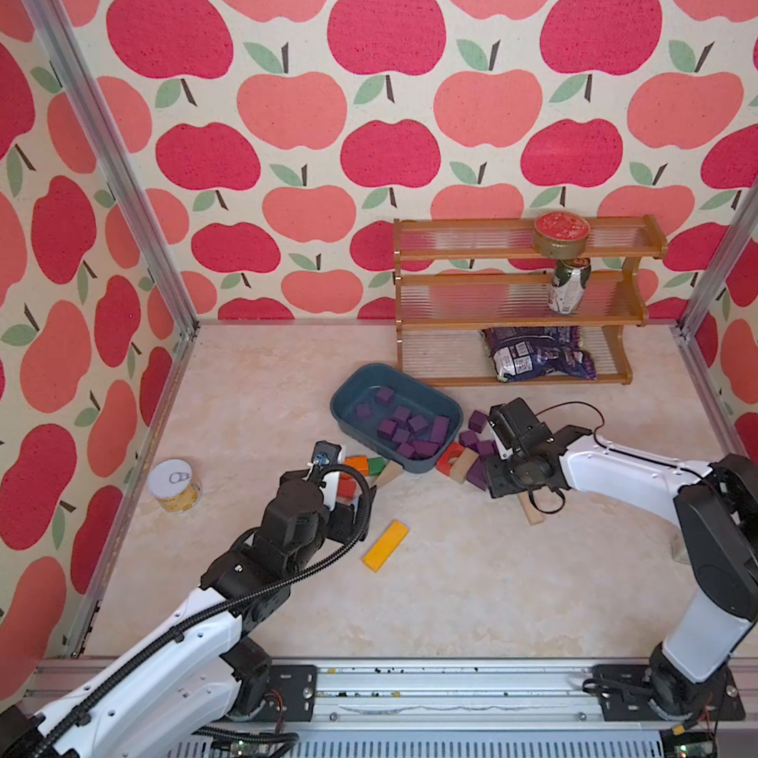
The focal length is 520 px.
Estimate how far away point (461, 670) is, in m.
0.786
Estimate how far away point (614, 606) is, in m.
0.843
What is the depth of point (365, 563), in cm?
87.2
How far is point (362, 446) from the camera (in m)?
1.007
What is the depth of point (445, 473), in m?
0.975
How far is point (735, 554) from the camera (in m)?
0.473
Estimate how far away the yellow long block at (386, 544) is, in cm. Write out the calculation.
Edges: (365, 565), (406, 524)
Actual span: about 9.5 cm
Span in pixels = sqrt((406 - 365)^2 + (565 - 524)^2) = 58 px
Depth = focal length * actual span / span in pixels = 520 * 9.5 / 58 = 85.2 cm
